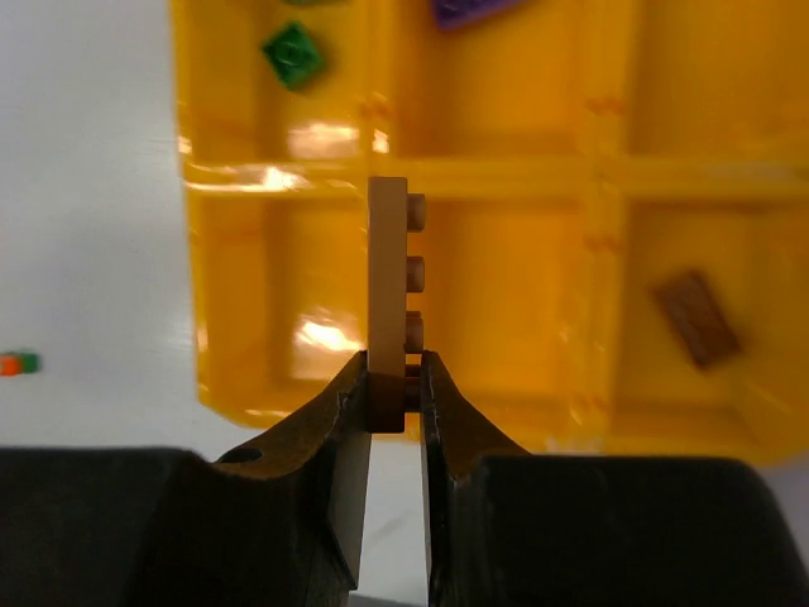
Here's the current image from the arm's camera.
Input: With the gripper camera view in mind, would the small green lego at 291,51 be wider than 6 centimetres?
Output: No.
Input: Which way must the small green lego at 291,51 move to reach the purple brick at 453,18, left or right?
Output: Right.
